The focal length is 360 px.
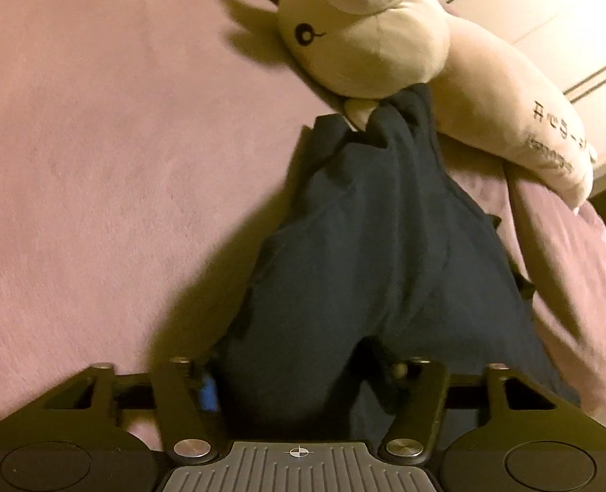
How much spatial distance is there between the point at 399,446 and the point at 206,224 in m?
0.150

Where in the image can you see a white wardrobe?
(585,2)

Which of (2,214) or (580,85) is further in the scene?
(580,85)

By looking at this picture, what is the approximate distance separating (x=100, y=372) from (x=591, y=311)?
634 millimetres

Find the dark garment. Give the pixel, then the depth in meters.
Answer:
(373, 271), 0.156 meters

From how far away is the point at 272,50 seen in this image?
0.327 m

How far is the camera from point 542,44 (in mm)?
1315

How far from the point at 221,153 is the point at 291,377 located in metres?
0.149

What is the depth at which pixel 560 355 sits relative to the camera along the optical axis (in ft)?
1.531

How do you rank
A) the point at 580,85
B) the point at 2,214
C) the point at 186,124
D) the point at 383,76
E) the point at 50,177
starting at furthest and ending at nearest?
the point at 580,85 > the point at 383,76 > the point at 186,124 > the point at 50,177 > the point at 2,214

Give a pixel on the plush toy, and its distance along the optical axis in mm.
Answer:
[373, 40], 294 mm

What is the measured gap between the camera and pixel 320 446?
0.062 m

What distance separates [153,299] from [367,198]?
0.108m

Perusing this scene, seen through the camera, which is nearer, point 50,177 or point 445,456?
point 445,456

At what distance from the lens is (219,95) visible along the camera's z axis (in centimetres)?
23.8

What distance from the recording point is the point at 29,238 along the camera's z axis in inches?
4.55

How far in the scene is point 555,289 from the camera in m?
0.440

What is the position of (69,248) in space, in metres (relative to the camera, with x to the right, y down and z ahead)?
(-0.096, 0.001, 0.127)

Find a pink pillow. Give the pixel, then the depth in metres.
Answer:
[585,285], 0.442 metres

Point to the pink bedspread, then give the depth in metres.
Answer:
(70, 170), 0.140 metres

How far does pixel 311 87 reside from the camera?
1.127 feet

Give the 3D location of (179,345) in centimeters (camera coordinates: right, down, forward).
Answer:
(-5.4, 4.3, 14.6)
